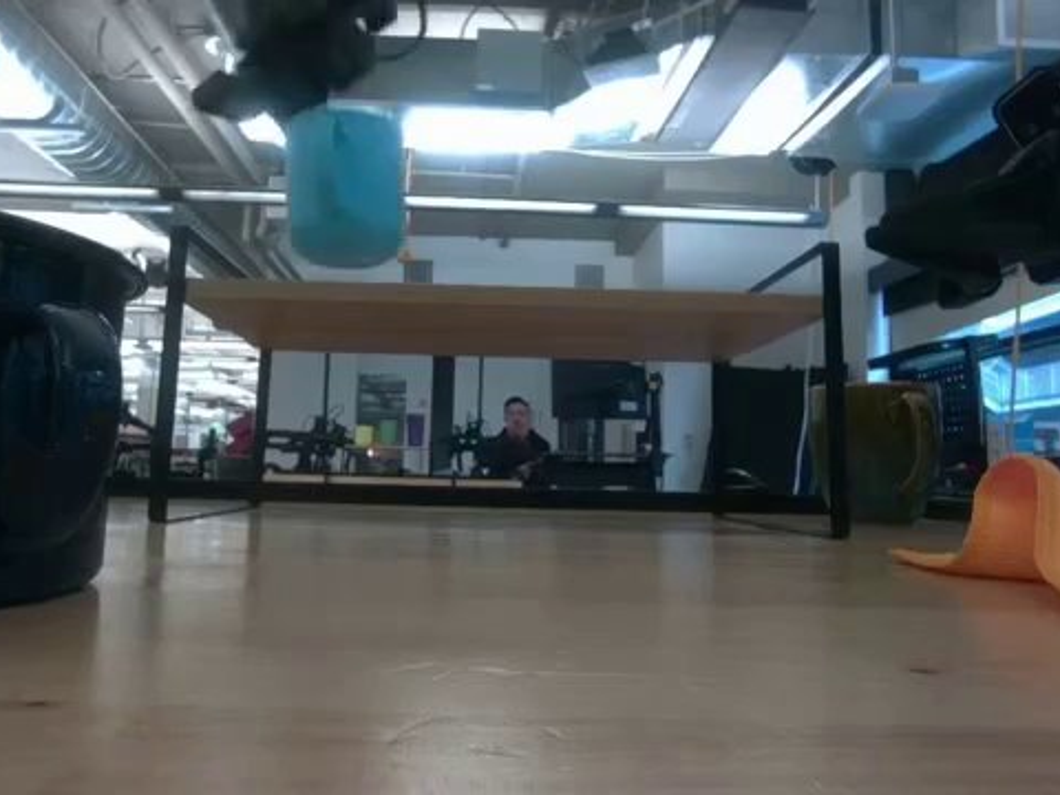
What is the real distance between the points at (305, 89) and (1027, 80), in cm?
44.9
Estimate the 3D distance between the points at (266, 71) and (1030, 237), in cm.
49.5
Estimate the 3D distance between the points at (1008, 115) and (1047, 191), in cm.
8.8
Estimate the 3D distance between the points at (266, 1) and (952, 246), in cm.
47.2
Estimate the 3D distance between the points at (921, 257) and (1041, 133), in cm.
9.1
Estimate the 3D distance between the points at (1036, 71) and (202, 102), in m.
0.544
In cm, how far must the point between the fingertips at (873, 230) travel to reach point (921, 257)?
3.3
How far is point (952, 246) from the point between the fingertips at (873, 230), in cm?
3.7
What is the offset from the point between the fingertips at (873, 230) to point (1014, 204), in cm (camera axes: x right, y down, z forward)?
5.6, -0.7, -2.6
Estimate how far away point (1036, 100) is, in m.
0.381
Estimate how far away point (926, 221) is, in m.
0.367
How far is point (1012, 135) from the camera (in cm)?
40.5
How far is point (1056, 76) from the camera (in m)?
0.362
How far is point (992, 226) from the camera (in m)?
0.358
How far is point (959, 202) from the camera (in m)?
0.362
